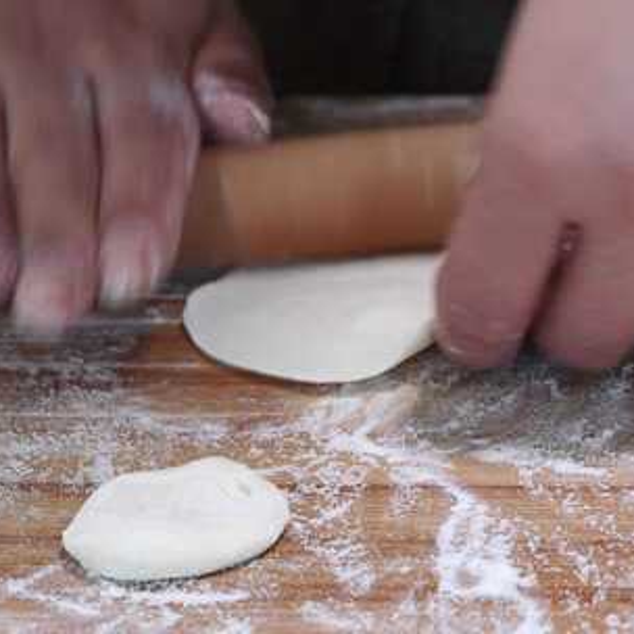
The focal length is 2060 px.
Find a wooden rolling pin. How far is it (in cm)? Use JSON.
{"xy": [328, 197], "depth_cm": 59.6}
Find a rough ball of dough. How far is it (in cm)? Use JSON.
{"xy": [178, 522], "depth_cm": 48.9}
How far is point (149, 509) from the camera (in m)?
0.494
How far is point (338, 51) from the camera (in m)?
0.733
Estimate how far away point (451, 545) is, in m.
0.487
